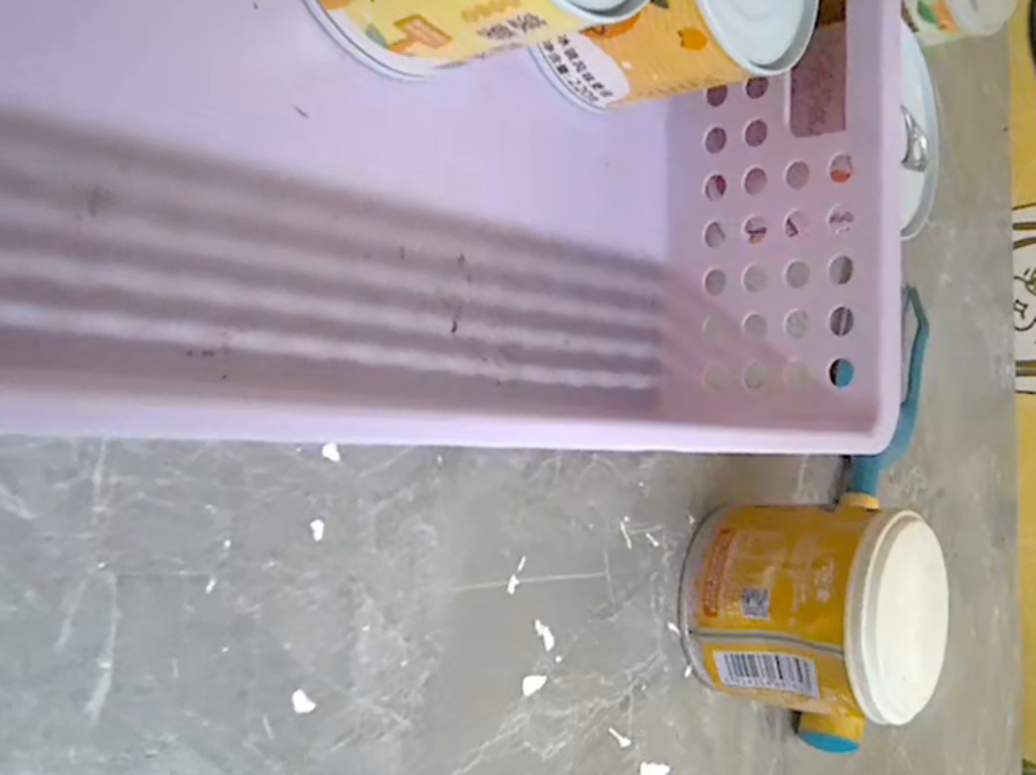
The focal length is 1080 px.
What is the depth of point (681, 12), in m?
0.290
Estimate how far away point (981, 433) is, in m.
0.627
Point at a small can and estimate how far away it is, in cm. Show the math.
Pixel: (812, 590)
Opposite edges: (682, 580), (947, 625)
Size in the image = sqrt((947 - 682)**2 + (625 - 580)**2) = 269 px
Actual size ~ 9.2 cm
Distance = focal length * actual size / size in the image = 1080 * 9.2 / 269 = 36.9 cm
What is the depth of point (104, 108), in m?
0.219
